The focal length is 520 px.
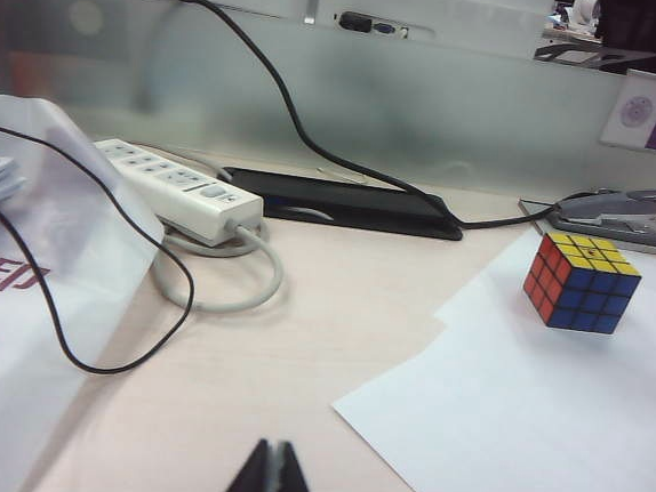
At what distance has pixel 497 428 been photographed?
317 millimetres

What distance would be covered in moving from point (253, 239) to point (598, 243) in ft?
0.943

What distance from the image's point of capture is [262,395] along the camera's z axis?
12.19 inches

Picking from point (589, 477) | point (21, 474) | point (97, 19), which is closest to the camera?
point (21, 474)

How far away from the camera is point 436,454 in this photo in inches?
11.52

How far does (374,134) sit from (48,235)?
39.3 centimetres

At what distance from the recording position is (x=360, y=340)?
36.8cm

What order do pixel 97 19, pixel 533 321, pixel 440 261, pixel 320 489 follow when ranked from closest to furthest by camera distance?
pixel 320 489, pixel 533 321, pixel 440 261, pixel 97 19

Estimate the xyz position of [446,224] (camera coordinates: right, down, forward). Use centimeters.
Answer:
(12.6, -2.3, 55.0)

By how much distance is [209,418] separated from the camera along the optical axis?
0.289 meters

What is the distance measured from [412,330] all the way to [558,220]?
29.2cm

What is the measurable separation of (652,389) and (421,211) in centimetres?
26.4

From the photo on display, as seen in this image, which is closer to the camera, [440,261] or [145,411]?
[145,411]

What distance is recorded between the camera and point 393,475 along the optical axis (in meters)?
0.277

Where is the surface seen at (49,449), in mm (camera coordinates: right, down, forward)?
(-138, 101, 258)

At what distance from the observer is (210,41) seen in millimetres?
565

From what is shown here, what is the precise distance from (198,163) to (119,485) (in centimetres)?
40.7

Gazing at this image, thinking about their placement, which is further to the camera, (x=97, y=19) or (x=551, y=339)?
(x=97, y=19)

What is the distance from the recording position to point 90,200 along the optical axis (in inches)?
14.97

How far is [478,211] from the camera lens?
1.995ft

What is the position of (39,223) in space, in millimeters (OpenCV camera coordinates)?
(-203, -16, 366)

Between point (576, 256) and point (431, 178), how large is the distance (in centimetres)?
27.7

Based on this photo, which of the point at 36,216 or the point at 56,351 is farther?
the point at 36,216
